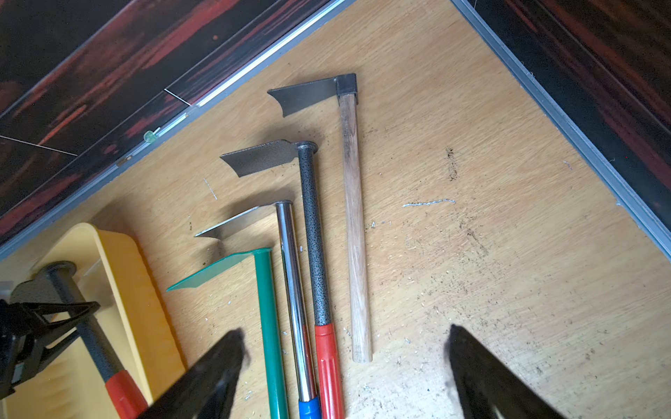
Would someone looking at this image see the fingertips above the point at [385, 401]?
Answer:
yes
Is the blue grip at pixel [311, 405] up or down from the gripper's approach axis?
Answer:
down
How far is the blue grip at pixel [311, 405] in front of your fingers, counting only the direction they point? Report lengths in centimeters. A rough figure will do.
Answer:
9
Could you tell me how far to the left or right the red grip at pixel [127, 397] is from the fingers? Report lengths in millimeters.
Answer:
268 to the left
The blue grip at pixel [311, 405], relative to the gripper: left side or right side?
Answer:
left
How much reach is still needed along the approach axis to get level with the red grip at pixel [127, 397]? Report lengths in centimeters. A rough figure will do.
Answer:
10
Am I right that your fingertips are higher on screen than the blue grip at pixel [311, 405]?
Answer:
yes
